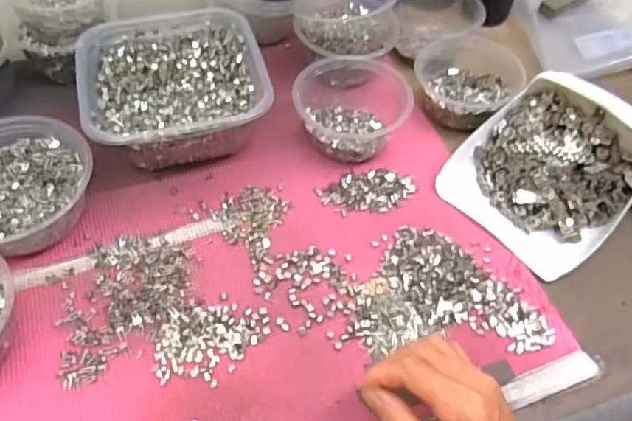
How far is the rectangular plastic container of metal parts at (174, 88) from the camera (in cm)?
56.6
